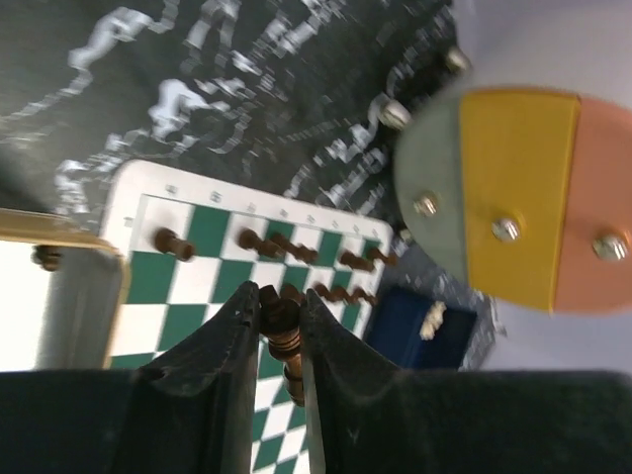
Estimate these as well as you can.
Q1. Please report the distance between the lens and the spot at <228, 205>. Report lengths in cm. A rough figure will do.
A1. 32 cm.

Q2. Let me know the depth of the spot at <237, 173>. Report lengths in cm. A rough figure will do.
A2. 32 cm.

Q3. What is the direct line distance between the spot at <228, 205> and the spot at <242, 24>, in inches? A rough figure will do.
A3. 5 in.

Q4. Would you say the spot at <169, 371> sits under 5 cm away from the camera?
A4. No.

